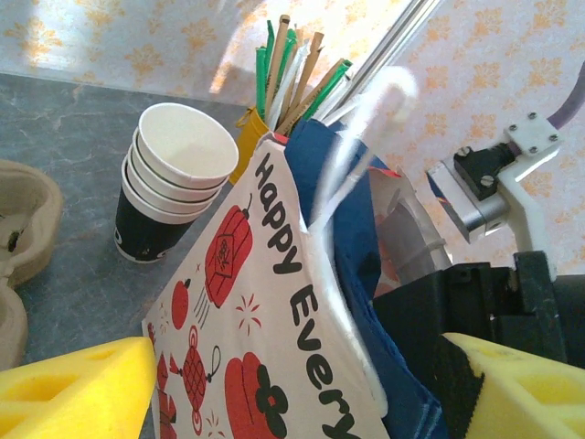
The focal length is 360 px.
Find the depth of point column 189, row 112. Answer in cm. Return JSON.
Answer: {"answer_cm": 32.9}
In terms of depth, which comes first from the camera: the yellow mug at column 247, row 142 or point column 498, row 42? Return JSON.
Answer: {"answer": "yellow mug at column 247, row 142"}
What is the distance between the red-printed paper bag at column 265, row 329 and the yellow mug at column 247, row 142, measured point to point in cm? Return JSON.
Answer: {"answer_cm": 37.5}
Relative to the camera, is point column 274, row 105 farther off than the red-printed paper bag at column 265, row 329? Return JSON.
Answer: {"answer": true}
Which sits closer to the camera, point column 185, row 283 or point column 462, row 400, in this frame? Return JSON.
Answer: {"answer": "point column 462, row 400"}
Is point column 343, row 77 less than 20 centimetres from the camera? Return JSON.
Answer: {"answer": false}
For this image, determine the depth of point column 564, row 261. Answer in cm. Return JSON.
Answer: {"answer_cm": 61.2}
